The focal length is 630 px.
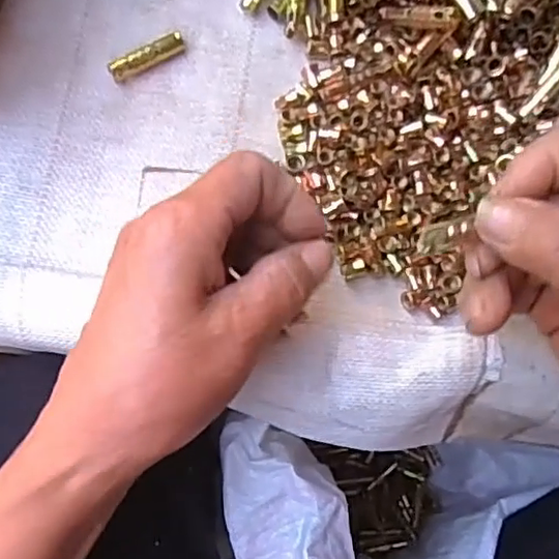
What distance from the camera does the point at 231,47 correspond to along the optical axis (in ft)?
1.126

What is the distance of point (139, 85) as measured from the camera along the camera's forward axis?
1.087 ft

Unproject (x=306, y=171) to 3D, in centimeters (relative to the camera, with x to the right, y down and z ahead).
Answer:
(1.2, -4.9, 31.7)

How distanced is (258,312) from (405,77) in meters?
0.171

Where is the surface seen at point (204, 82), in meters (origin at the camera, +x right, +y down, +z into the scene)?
(-0.040, -0.097, 0.336)

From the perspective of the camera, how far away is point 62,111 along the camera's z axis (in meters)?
0.320

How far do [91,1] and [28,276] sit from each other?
150mm

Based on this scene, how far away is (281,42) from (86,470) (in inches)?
9.56

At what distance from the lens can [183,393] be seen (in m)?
0.201

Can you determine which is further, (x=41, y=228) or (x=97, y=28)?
(x=97, y=28)

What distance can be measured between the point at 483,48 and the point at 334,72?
7.2cm

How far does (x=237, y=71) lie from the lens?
33.9 cm

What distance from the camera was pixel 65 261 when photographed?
0.974 ft

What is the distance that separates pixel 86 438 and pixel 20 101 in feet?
0.646

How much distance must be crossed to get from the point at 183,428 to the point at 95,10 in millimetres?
236

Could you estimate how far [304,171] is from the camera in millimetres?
317

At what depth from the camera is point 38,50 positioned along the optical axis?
0.330m

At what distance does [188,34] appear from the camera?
0.343 m

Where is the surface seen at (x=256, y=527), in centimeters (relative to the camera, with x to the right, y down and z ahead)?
(-1.4, 14.0, 33.3)
